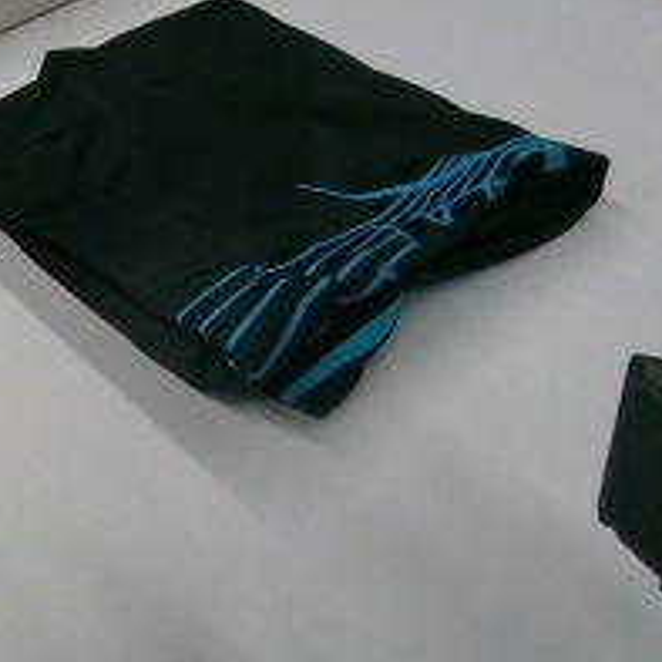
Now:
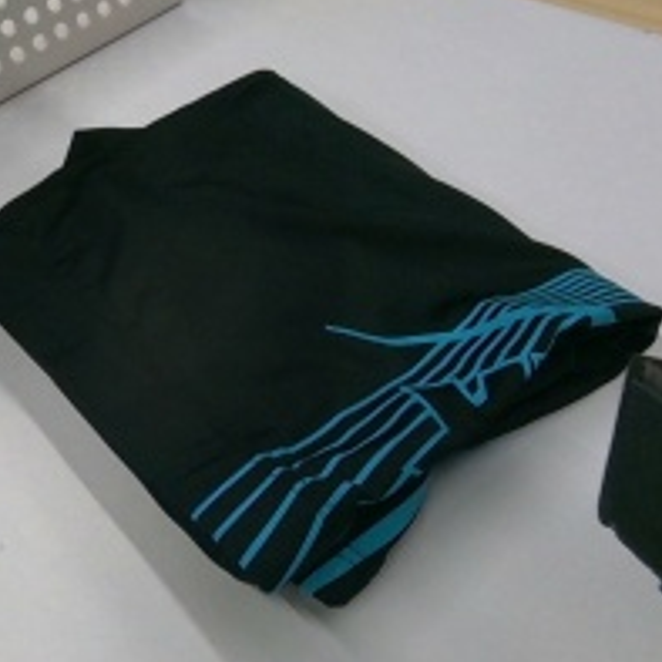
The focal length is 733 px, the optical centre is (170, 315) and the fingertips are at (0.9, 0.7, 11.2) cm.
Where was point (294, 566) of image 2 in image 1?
[278, 348]
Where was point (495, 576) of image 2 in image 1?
[469, 386]
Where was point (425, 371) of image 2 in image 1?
[393, 213]
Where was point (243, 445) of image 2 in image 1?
[225, 263]
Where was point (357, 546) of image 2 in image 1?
[336, 354]
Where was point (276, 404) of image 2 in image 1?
[253, 240]
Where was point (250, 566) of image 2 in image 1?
[236, 347]
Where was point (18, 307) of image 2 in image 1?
out of view
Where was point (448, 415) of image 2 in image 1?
[417, 234]
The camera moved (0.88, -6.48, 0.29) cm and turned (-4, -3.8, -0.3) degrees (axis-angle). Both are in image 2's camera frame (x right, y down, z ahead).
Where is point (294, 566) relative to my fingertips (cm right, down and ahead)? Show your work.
In image 1: (278, 348)
Lens distortion: small
Corrected for the turn = (278, 348) rotated by (4, 3.8, 0.3) degrees = (328, 298)
Disparity in y = 298 − 566 = -268 px
Pixels from centre = 298 − 315 = -17 px
Depth = (focal length × move down − pixels from centre × move ahead) / disparity = (733 × (-6.48) − (-17) × 0.29) / (-268) = (-4749.84 − (-4.93)) / (-268) = -4744.91 / (-268) = 17.7 cm
Right of the camera = (x − centre x) × depth / focal length = (294 − 170) × 17.7 / 733 = 3.0 cm
Down from the camera = (y − centre y) × depth / focal length = (566 − 315) × 17.7 / 733 = 6.1 cm
From the fingertips = (right, down, depth) − fingertips = (3.0, 6.1, 17.7) − (0.9, 0.7, 11.2) = (2.1, 5.4, 6.5) cm
Between the fingers? no
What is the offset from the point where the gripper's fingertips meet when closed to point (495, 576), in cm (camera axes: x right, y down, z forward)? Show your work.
In image 1: (469, 386)
Lens distortion: small
Corrected for the turn = (469, 386) rotated by (4, 3.8, 0.3) degrees = (526, 338)
Disparity in y = 338 − 576 = -238 px
Pixels from centre = 338 − 315 = 23 px
Depth = (focal length × move down − pixels from centre × move ahead) / disparity = (733 × (-6.48) − 23 × 0.29) / (-238) = (-4749.84 − 6.67) / (-238) = -4756.51 / (-238) = 20.0 cm
Right of the camera ≈ 9.0 cm
Down from the camera ≈ 7.2 cm
From the fingertips = (right, down, depth) − fingertips = (9.0, 7.2, 20.0) − (0.9, 0.7, 11.2) = (8.1, 6.5, 8.8) cm
Between the fingers? no
